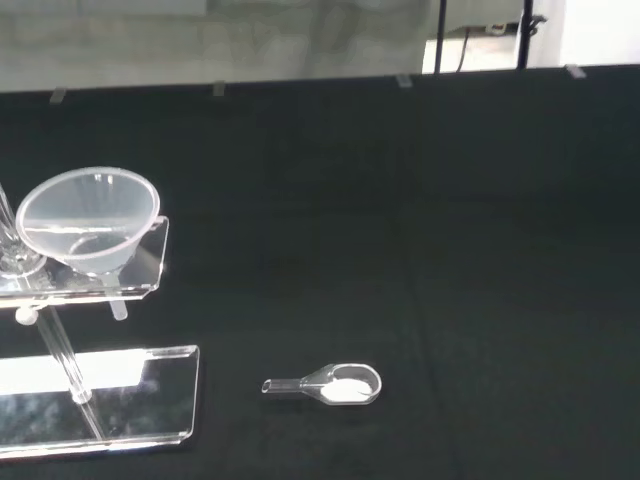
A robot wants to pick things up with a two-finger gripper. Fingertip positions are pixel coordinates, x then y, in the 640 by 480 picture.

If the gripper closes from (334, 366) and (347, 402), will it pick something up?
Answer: Yes

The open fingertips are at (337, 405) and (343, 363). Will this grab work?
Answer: Yes

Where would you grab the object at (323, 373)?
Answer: [[341, 355], [341, 414]]

